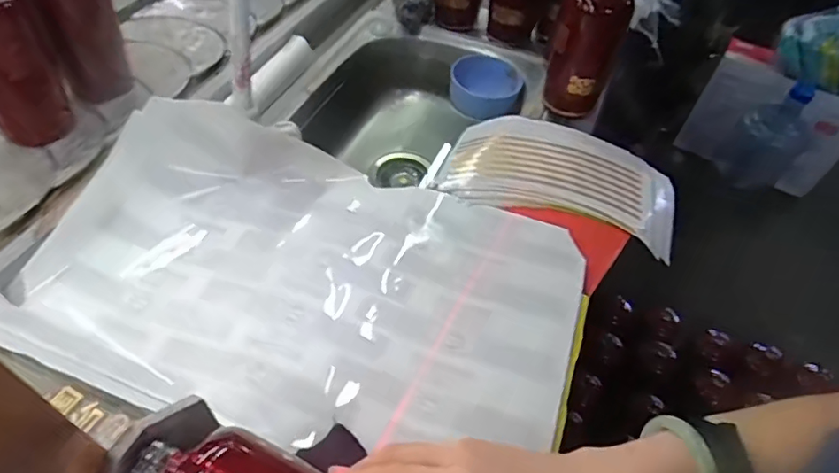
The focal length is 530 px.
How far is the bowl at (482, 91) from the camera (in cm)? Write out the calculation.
Endpoints: (449, 86), (523, 86)
Real size ~ 11.5 cm
Size in the image = 523 - 449 = 74 px
Depth = focal length * real size / size in the image = 530 * 11.5 / 74 = 82.4 cm
